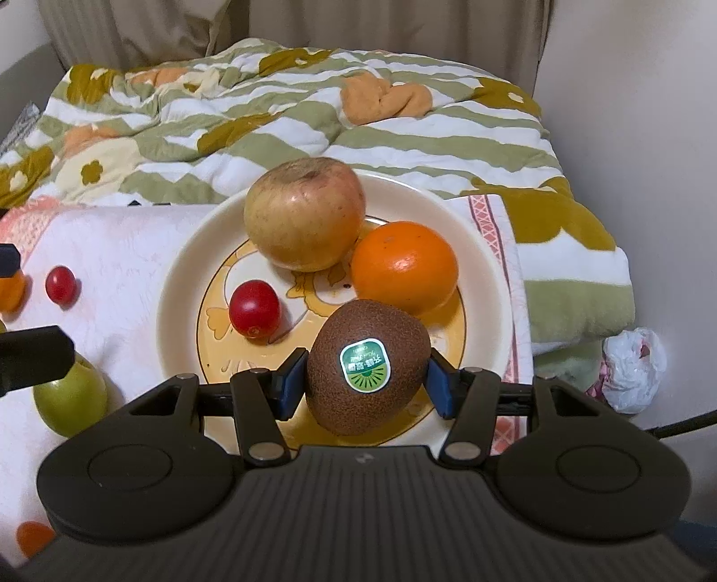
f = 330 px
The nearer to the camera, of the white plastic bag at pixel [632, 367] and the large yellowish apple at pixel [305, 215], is the large yellowish apple.
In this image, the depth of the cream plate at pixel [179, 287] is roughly 18.3 cm.
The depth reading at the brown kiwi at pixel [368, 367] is 11.5 cm.
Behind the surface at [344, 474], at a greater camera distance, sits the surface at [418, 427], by 9.8 cm.
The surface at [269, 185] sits 17.7 cm from the camera.
